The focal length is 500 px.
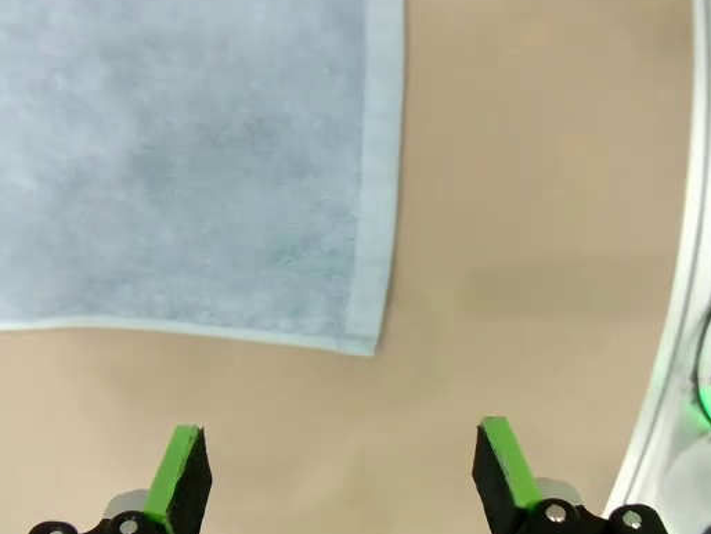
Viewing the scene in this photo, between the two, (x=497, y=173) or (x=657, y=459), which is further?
(x=657, y=459)

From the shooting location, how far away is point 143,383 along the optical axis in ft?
0.902

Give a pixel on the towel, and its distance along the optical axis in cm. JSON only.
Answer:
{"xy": [150, 139], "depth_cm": 23.4}

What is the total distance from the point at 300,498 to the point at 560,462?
0.163 metres

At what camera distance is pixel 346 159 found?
23.1 centimetres

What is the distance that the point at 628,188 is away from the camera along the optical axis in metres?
0.223

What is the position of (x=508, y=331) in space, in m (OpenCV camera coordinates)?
(0.079, 0.032, 0.249)

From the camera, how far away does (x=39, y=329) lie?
0.889 feet

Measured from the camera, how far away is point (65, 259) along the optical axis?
256mm

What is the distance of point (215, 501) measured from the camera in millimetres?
297

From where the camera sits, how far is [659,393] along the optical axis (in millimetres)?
408

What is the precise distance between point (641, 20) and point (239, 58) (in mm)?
198

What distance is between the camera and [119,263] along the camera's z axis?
0.834ft

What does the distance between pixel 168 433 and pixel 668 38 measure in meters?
0.361

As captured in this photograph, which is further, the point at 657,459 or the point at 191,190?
the point at 657,459

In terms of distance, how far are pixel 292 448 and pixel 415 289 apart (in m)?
0.121

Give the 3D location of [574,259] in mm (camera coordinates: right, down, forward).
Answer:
(110, -5, 236)

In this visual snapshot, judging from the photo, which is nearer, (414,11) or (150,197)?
(414,11)
